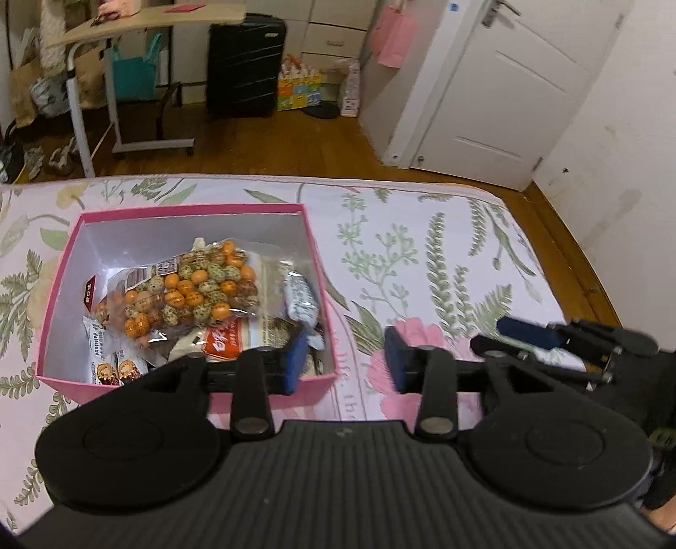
Input: Could you check which is nearer to the camera, point (389, 15) or point (454, 319)?
Output: point (454, 319)
Input: Depth to point (543, 95), please. (in inches)
Output: 46.5
Input: I need to know which of point (95, 282) and point (240, 365) is farther from the camera.
Output: point (95, 282)
